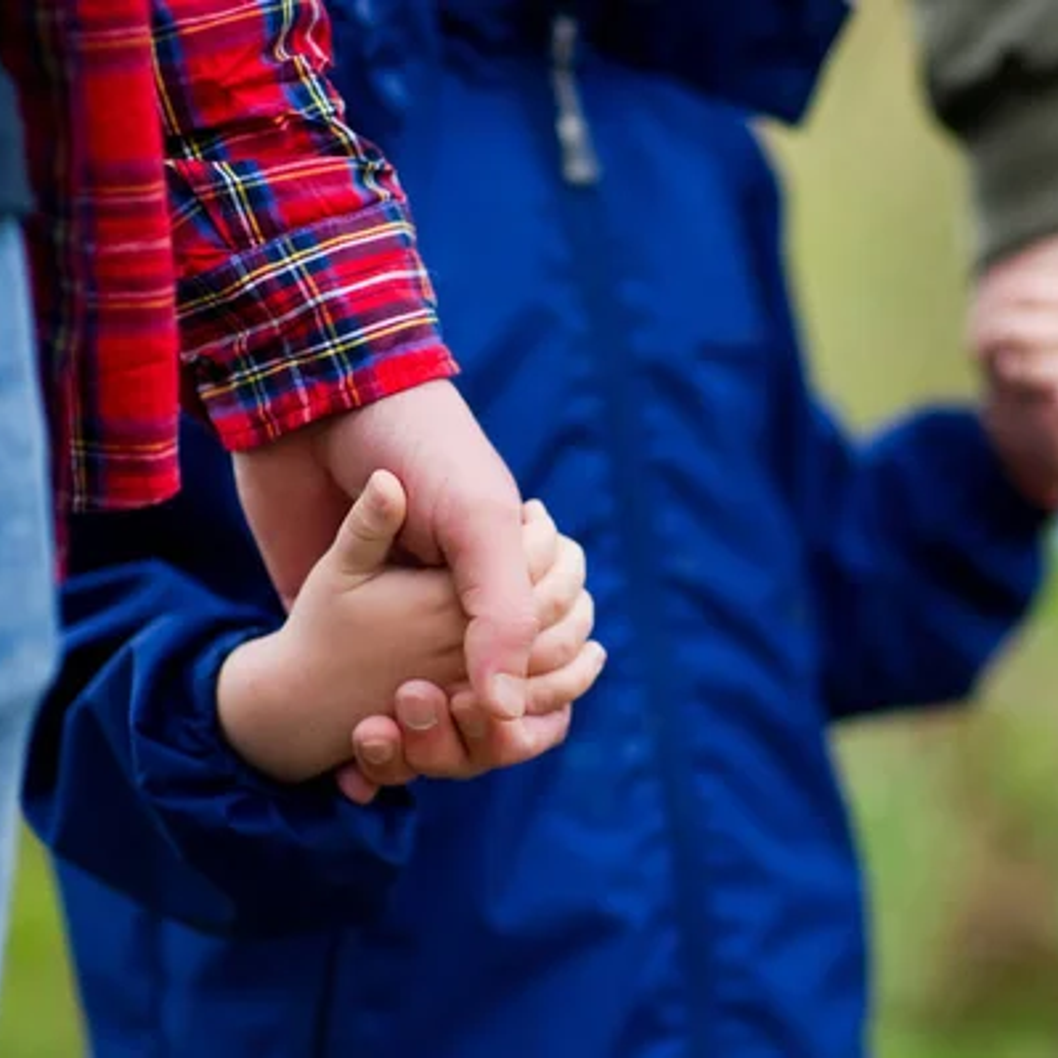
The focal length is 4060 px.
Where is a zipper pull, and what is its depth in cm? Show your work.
Position in the image: (571, 107)
Edges: (560, 17), (582, 186)
Apparent size = √((582 - 560)² + (186 - 17)²) = 170 px
True size ≈ 6.2 cm
Distance = focal length · true size / apparent size = 4060 · 6.2 / 170 = 148.1 cm
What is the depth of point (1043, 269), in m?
1.643
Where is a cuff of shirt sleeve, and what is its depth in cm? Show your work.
Position in the image: (311, 327)
Edges: (192, 380), (425, 274)
Apparent size = √((425 - 192)² + (380 - 274)²) = 256 px
True size ≈ 7.8 cm
Distance = focal length · true size / apparent size = 4060 · 7.8 / 256 = 123.7 cm
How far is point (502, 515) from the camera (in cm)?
122.7
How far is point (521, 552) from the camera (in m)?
1.232
